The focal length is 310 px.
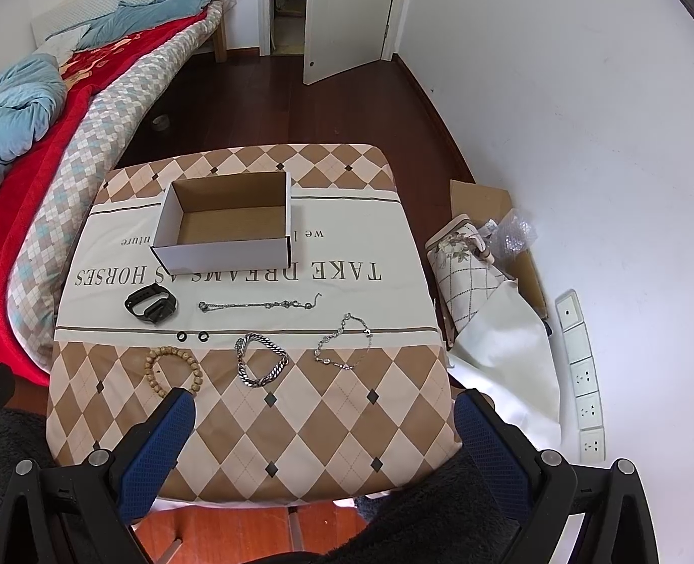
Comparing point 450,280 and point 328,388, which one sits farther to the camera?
point 450,280

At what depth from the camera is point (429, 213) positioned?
1.149 meters

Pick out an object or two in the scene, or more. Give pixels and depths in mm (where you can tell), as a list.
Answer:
- empty white cardboard box (226,222): 448 mm
- black smart band (151,303)
- thin straight chain (258,305)
- thick silver chain bracelet (262,359)
- thin looped silver chain (344,345)
- wooden bead bracelet (171,370)

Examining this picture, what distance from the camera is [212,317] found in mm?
376

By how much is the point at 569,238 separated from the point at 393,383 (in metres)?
0.676

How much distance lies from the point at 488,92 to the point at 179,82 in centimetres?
180.9

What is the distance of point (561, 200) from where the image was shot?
2.281ft

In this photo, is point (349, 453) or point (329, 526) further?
point (329, 526)

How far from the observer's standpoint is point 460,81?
1.127 m

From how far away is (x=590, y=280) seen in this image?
60.7cm

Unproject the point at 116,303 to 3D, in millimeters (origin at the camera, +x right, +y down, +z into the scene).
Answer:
(-334, 26, 361)

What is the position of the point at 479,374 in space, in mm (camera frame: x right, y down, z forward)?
(317, 212, 666)

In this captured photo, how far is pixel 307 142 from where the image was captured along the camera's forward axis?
1.253 metres

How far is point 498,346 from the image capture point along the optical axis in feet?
2.247

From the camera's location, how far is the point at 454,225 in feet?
2.759

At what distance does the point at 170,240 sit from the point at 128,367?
0.620ft

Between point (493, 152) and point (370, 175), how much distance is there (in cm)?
74.5
